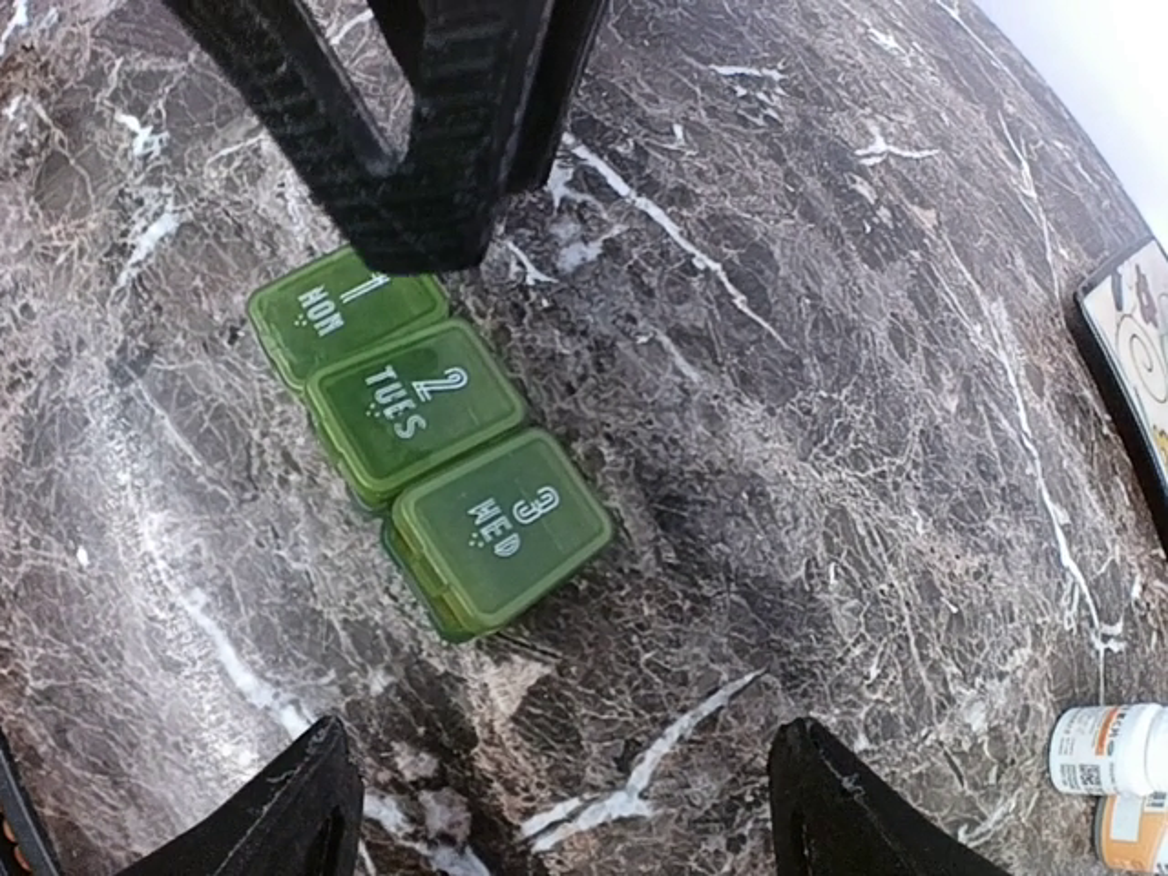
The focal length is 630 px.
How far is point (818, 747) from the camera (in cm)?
8.1
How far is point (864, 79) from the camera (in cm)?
25.6
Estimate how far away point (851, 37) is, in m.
0.270
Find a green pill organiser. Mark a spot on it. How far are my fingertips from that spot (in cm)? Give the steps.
Where the fingertips would meet: pixel (568, 756), depth ≈ 9.4 cm
Green pill organiser: pixel (484, 537), depth ≈ 10.6 cm
Ahead = object depth − fingertip depth = 10.6 − 9.4 = 1.2 cm
Right of the fingertips ≈ -1.4 cm
Down from the fingertips ≈ -3.5 cm
Distance = √(ahead² + right² + down²) = √(1.2² + (-1.4)² + (-3.5)²) = 4.0 cm
